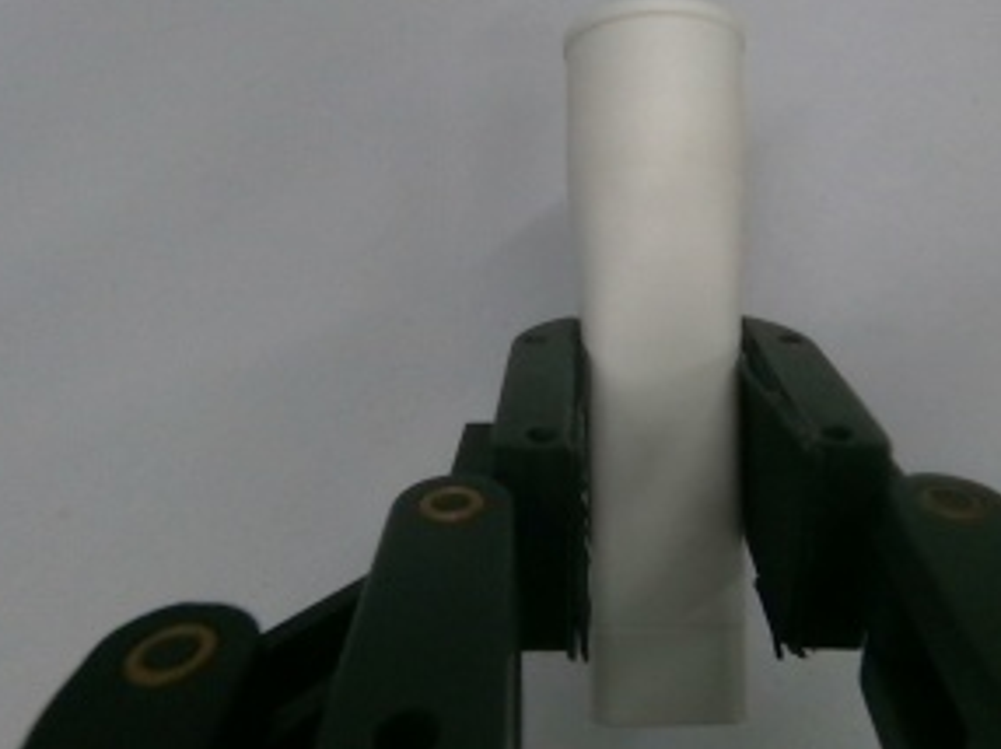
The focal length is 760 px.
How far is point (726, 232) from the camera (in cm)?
8.1
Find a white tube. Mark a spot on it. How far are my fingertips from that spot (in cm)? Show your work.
Where the fingertips would meet: pixel (646, 383), depth: about 11.2 cm
White tube: pixel (656, 47), depth: about 8.1 cm
Ahead = object depth - fingertip depth = 8.1 - 11.2 = -3.1 cm
Right of the fingertips: about -0.2 cm
Down from the fingertips: about -3.8 cm
Straight-line distance = sqrt(ahead^2 + right^2 + down^2) = sqrt((-3.1)^2 + (-0.2)^2 + (-3.8)^2) = 4.9 cm
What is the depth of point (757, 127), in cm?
14.5
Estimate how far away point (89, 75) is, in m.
0.14
